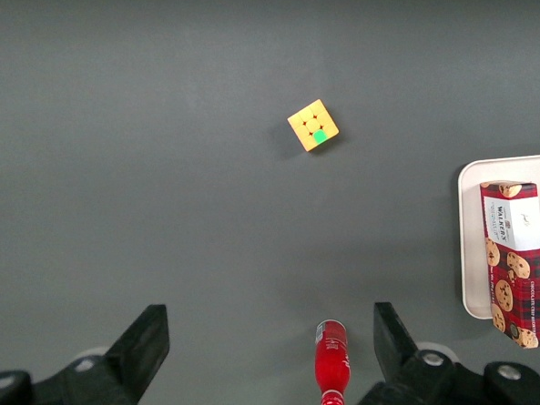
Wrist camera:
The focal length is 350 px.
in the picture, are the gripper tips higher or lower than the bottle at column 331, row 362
The gripper tips are higher in the picture.
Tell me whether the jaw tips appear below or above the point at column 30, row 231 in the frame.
The jaw tips appear below the point at column 30, row 231 in the frame.
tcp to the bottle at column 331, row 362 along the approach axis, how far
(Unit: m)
I'd say 0.294 metres.
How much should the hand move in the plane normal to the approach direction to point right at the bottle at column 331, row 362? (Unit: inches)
It's 2.6 inches to the right and 9.5 inches down.
